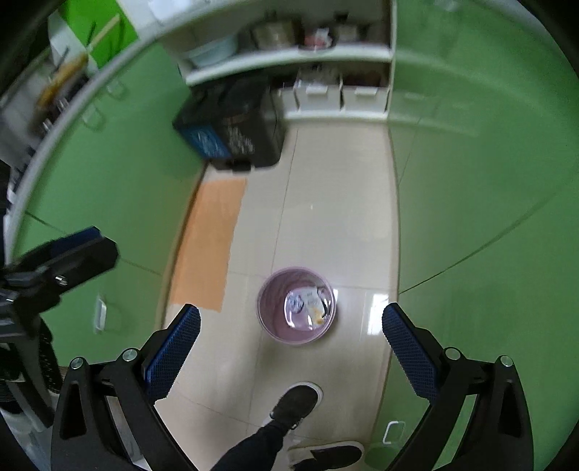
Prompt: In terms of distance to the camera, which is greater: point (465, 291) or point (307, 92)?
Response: Point (307, 92), it's more distant.

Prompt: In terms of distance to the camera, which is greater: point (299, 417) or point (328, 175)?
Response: Point (328, 175), it's more distant.

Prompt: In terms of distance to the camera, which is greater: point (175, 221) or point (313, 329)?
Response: Point (175, 221), it's more distant.

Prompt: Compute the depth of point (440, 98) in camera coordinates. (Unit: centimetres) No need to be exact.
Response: Estimated at 28 cm.

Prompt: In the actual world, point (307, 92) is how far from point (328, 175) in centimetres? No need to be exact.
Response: Approximately 41 cm.

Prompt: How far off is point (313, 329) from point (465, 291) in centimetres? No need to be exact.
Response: 53 cm

